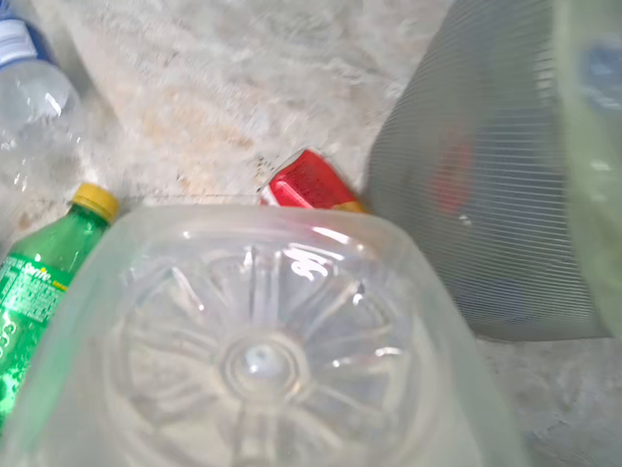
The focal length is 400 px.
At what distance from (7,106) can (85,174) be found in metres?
0.071

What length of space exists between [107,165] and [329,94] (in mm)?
207

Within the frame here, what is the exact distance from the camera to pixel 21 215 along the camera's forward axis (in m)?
0.267

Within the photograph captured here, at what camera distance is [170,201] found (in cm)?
30.6

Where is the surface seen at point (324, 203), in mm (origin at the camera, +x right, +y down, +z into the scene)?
(7, -19, 295)

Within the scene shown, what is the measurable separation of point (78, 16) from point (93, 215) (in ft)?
0.641

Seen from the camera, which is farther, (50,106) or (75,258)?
(50,106)

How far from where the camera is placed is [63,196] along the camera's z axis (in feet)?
0.924

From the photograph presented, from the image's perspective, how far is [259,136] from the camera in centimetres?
34.9

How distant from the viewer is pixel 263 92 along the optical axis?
36.4cm

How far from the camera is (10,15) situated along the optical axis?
0.296m

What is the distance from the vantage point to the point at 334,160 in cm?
36.3

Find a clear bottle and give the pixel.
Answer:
(251, 391)

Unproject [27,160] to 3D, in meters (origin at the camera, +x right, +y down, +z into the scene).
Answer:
(-0.222, -0.054, 0.280)

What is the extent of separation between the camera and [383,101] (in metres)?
0.398

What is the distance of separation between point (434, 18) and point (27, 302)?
44.8 cm

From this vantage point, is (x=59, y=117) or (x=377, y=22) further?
(x=377, y=22)
